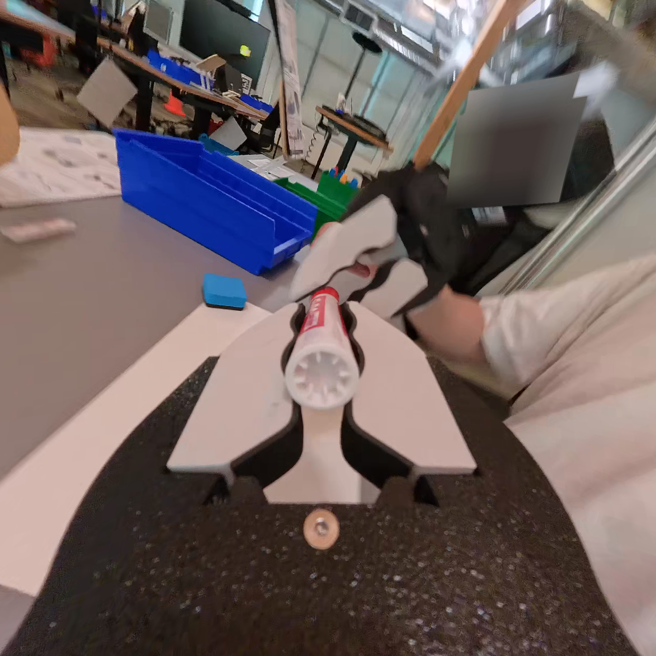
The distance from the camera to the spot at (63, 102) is 117.2 in.
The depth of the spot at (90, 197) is 17.6 in.
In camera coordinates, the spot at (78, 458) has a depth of 7.6 in.
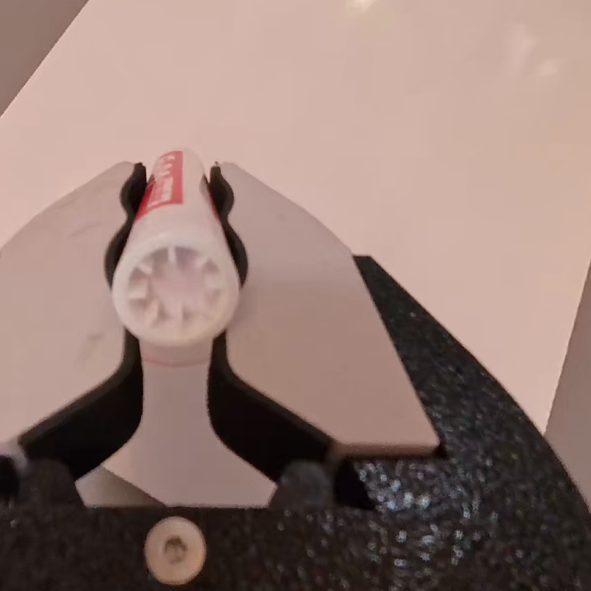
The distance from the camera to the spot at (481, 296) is 8.3 in.
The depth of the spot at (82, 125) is 7.0 in.
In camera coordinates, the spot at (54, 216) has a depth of 3.7 in.
